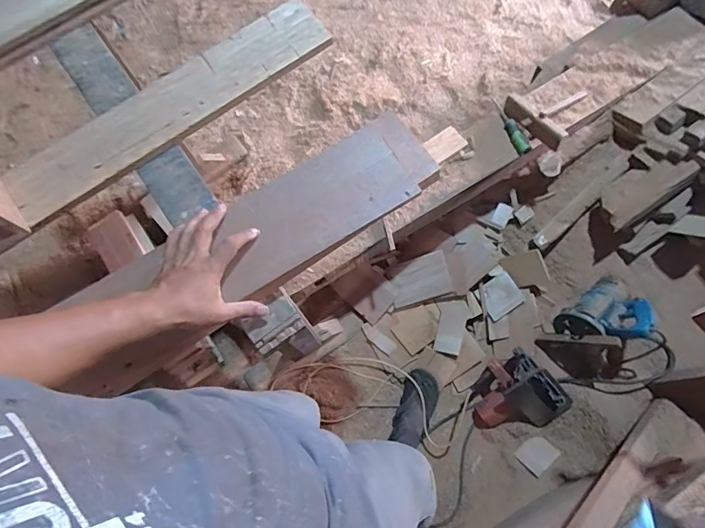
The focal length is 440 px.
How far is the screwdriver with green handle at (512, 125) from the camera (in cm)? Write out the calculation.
Edges: (493, 97), (526, 154)
True size ≈ 17.6 cm
Size in pixels = √((526 − 493)² + (154 − 97)²) = 66 px
Depth = focal length × true size / size in pixels = 440 × 17.6 / 66 = 117.3 cm
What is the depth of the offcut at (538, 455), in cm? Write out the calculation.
Edges: (523, 442), (550, 467)
True size ≈ 11.2 cm
Size in pixels = √((550 − 523)² + (467 − 442)²) = 37 px
Depth = focal length × true size / size in pixels = 440 × 11.2 / 37 = 133.2 cm
